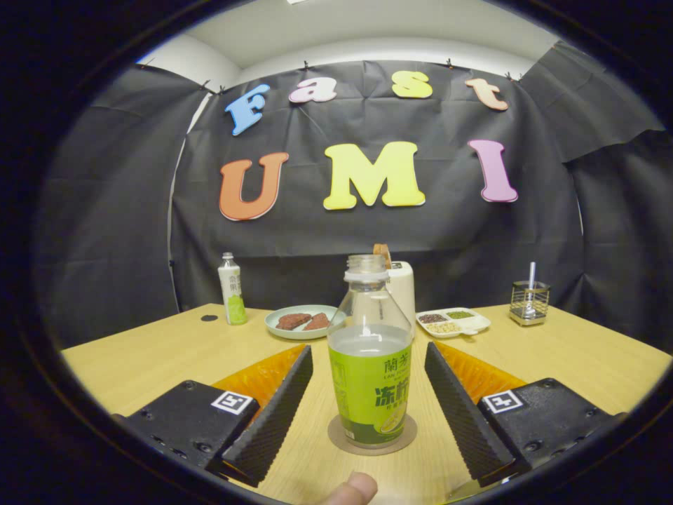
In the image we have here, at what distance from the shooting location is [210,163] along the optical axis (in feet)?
2.764

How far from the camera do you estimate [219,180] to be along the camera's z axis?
84.0 cm

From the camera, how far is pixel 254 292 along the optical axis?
789 millimetres

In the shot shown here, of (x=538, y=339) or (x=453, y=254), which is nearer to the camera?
(x=538, y=339)

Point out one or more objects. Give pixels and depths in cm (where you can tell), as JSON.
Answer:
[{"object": "white cup", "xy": [402, 289], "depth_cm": 39.9}, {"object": "wooden table", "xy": [148, 358]}, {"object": "pale green plate", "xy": [301, 322], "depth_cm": 55.7}, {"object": "small capped bottle", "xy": [232, 290], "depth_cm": 55.5}, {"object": "clear bottle", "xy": [370, 358]}, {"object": "round brown coaster", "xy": [372, 449]}]

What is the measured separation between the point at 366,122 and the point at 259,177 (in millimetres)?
495

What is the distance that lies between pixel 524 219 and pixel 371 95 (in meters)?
0.886

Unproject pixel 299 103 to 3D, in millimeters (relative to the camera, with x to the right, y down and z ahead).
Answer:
(-208, -788, 815)

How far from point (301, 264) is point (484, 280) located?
24.68 inches

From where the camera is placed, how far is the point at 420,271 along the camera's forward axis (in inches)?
27.09

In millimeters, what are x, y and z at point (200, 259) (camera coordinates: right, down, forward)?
(-584, 31, 836)

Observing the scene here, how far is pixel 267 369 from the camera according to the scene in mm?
109

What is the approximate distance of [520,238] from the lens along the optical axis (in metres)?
0.613

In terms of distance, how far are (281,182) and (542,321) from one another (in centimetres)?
95.8

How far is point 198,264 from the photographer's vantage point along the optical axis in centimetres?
84.1

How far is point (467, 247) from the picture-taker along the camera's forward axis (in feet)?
2.162

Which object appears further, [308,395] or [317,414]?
[308,395]

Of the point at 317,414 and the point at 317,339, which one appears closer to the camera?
the point at 317,414
